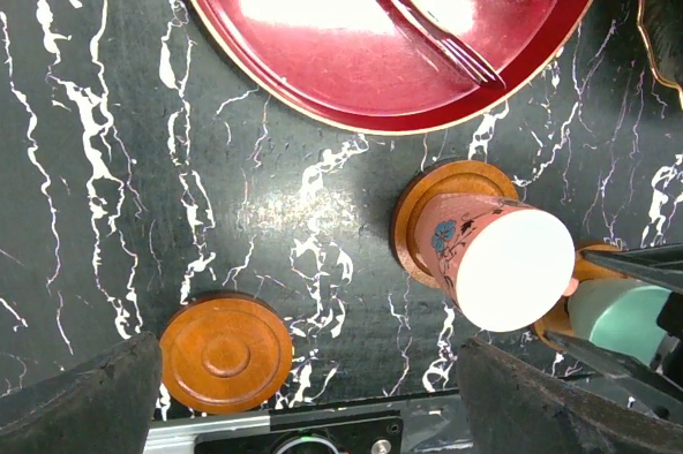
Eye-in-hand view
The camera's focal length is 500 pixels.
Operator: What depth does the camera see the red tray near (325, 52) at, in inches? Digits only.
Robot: 13.3
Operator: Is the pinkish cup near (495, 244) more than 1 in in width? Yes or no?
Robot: yes
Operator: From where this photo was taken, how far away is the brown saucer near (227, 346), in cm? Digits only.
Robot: 40.6
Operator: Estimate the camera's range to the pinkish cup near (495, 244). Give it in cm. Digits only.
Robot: 29.9
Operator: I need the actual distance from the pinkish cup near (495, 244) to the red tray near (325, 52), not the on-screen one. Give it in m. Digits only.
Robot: 0.172
